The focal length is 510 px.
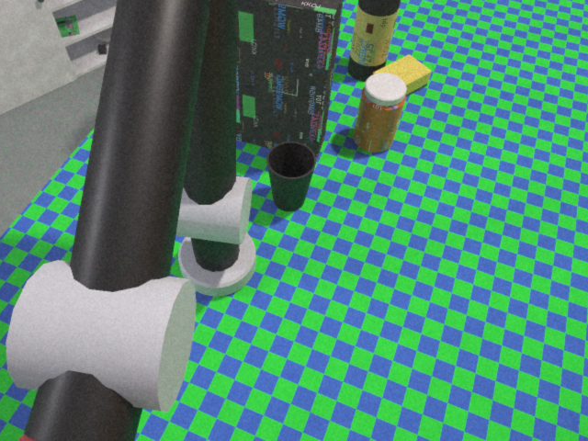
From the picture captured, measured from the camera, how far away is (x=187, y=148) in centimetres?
36.8

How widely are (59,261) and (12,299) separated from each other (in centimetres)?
47.7

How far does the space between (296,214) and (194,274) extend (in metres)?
0.208

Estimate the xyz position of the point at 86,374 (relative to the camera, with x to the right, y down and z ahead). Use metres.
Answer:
(-0.127, 0.094, 0.307)

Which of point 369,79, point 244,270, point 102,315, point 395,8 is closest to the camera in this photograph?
point 102,315

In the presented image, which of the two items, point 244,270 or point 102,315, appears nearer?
point 102,315

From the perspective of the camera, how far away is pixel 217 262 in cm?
72.8

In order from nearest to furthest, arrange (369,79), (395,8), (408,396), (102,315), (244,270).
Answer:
1. (102,315)
2. (408,396)
3. (244,270)
4. (369,79)
5. (395,8)

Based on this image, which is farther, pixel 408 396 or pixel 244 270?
pixel 244 270

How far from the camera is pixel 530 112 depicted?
102.3 centimetres

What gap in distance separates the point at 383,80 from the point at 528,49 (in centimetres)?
47.3

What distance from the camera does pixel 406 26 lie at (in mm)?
1169

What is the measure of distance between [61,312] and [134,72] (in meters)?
0.165

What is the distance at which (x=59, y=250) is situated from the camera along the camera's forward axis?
79.7 centimetres

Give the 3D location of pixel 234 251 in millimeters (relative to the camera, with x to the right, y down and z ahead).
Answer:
(-86, 45, 736)

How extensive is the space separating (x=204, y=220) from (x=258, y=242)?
202 mm

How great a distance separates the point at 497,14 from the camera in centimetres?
120.8

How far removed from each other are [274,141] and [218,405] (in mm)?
464

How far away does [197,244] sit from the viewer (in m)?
0.696

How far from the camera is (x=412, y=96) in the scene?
103.5 centimetres

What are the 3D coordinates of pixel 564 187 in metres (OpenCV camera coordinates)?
(0.474, -0.057, 0.917)

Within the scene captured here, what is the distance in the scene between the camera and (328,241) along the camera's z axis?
831 millimetres
